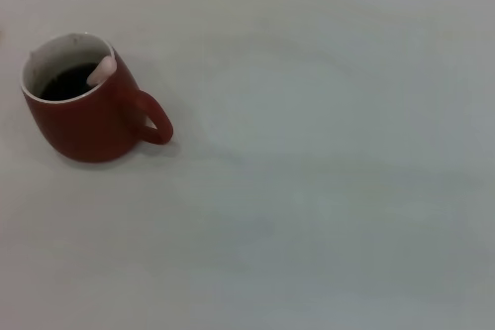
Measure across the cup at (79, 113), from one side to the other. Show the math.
Real size ≈ 9.5 cm
Opposite edges: (48, 139), (130, 72)
Size in pixels = √((130 - 48)² + (139 - 72)²) = 106 px
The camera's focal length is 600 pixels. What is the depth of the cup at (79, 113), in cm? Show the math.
Depth = focal length · real size / size in pixels = 600 · 9.5 / 106 = 53.8 cm
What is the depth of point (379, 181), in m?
0.57
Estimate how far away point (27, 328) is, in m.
0.50
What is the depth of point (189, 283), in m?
0.52
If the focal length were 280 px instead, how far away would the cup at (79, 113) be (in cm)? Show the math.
Depth = focal length · real size / size in pixels = 280 · 9.5 / 106 = 25.1 cm
